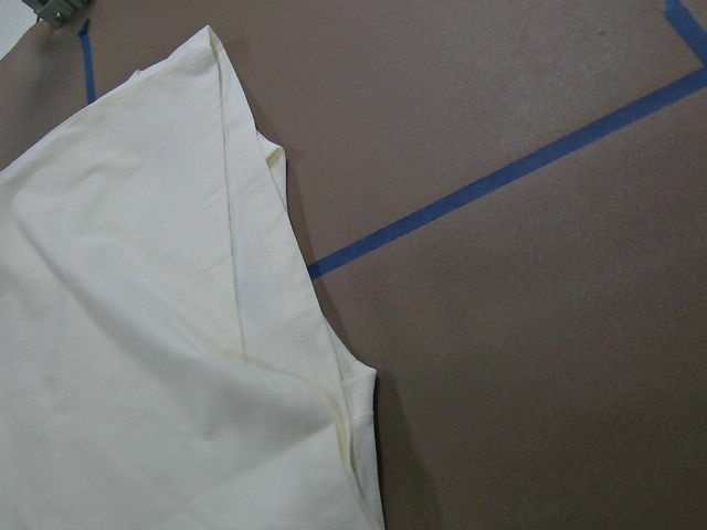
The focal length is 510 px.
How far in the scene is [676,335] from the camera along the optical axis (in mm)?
225

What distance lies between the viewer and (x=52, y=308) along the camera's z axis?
1.309 feet

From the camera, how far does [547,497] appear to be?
0.228 meters

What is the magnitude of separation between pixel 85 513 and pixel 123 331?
11.6 centimetres

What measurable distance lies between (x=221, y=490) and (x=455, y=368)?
0.491ft

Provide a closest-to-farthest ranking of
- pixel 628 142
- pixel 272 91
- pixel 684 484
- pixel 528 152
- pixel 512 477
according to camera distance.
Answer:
pixel 684 484 < pixel 512 477 < pixel 628 142 < pixel 528 152 < pixel 272 91

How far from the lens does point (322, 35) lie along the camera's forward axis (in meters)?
0.367

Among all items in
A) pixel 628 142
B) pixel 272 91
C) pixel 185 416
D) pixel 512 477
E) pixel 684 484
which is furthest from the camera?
pixel 272 91

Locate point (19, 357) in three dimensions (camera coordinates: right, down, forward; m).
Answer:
(-0.263, 0.074, 0.399)

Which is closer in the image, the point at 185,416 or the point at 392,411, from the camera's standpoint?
the point at 392,411

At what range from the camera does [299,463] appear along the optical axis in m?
0.267

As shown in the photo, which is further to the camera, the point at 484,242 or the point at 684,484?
the point at 484,242

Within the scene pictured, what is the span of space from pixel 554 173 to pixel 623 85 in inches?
2.29

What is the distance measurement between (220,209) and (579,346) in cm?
24.6

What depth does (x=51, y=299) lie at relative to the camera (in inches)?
15.90

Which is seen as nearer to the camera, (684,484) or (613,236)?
(684,484)

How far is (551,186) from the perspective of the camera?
267 millimetres

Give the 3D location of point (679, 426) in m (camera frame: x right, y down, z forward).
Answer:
(0.138, 0.069, 0.215)

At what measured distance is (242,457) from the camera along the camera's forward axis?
11.27 inches

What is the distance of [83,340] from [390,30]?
30.7 cm

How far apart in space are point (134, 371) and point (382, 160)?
0.214 m

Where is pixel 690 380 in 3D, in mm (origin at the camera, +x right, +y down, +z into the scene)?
(144, 50, 218)

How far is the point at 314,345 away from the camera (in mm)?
292
